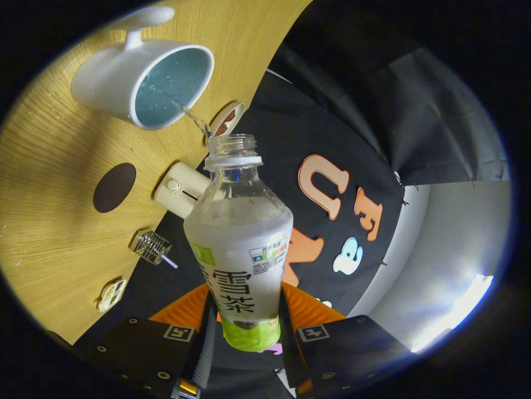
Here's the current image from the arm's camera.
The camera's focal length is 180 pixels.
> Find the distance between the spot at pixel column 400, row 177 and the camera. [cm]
Roughly 115.3 cm.
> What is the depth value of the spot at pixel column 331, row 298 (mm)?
Roughly 850 mm.
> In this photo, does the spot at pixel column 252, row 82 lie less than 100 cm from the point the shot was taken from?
yes
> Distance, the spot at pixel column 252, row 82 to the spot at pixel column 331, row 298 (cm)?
My estimate is 122.5 cm.
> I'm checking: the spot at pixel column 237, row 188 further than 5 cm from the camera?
yes
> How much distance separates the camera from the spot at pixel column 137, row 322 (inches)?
2.1 in.
